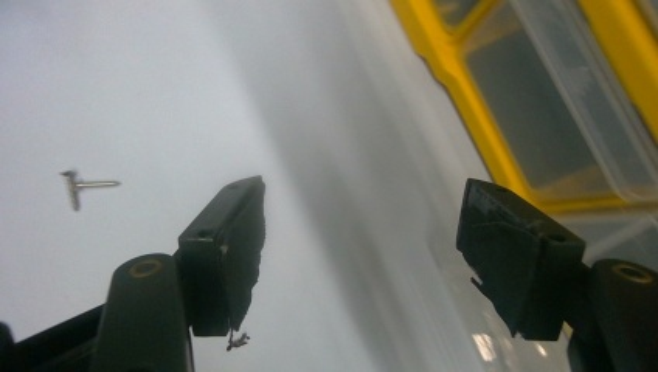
If I'm looking through this camera, how far away is the organiser at (497,130), in cm? Tell me briefly. Around 21.5 centimeters.
Let me check the distance from the organiser at (497,130) to the screw at (83,185). In cm, please. Answer in a sentence. I'd say 26.1 centimeters.
For this image, determine the depth of the screw at (83,185). In cm, please. Tell me briefly. 20.6 centimeters or so.
